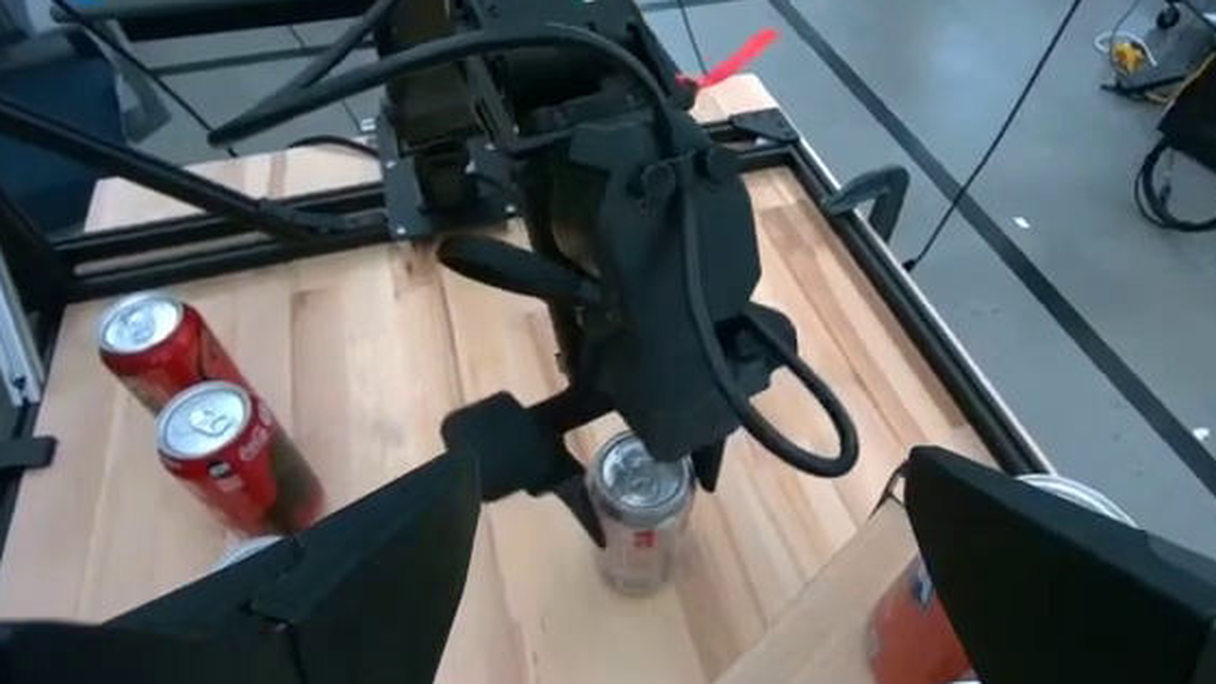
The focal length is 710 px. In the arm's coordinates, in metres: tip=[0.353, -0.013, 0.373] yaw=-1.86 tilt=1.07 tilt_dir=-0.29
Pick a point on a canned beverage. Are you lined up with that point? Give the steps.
Canned beverage: at (229, 452)
Where the gripper would land, going straight down: below the image
Gap right in the image ≈ -0.251 m
Gap up in the image ≈ 0.167 m
Image right, in the arm's axes = (cos(yaw), sin(yaw)) = (cos(-1.86), sin(-1.86)) = (-0.285, -0.958)
Image up, in the arm's axes = (-sin(yaw), cos(yaw)) = (0.958, -0.285)
Move = gap right * image right + gap up * image up = -0.251 * (-0.285, -0.958) + 0.167 * (0.958, -0.285) = (0.232, 0.193) m
Target = tip + move = (0.353, -0.013) + (0.232, 0.193) = (0.585, 0.180) m
Distance to move = sqrt(0.232^2 + 0.193^2) = 0.302 m
Lined up (within 0.02 m)? 0.302 >= 0.02, so no
